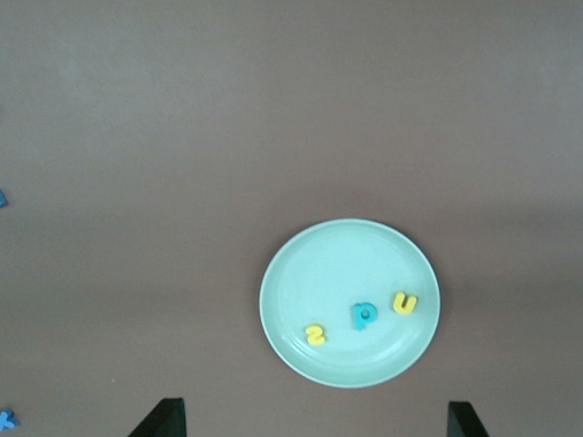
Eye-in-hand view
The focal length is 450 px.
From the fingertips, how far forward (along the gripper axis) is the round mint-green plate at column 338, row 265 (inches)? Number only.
13.2
